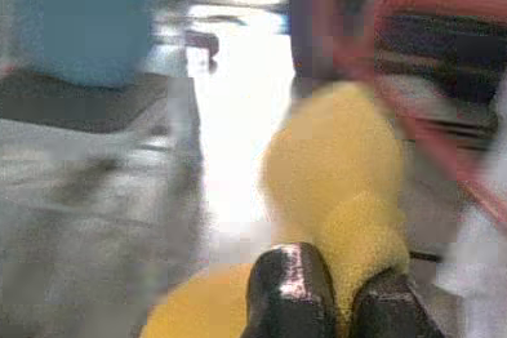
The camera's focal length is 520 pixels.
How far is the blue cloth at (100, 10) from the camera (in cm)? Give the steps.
Actual size: about 25.1 cm
Endpoints: (17, 10), (149, 10)
Size in pixels = 149 - 17 = 132 px
Depth = focal length * actual size / size in pixels = 520 * 25.1 / 132 = 98.9 cm
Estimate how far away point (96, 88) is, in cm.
98.0
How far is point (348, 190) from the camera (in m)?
0.099
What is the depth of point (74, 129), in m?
0.853
